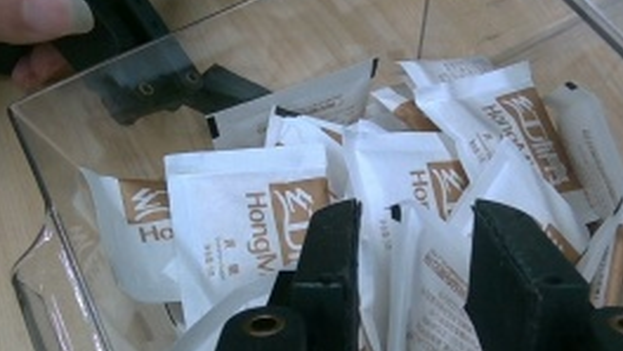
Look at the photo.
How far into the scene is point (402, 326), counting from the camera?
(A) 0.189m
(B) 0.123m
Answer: (B)
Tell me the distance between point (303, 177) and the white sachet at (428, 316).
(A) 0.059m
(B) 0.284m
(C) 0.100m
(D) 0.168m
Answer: (A)
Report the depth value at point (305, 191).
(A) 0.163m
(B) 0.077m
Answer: (A)
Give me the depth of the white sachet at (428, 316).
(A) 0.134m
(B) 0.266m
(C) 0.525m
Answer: (A)
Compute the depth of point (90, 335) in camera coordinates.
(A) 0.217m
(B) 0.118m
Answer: (B)
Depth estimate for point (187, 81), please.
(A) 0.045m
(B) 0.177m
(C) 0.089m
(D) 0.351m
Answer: (B)
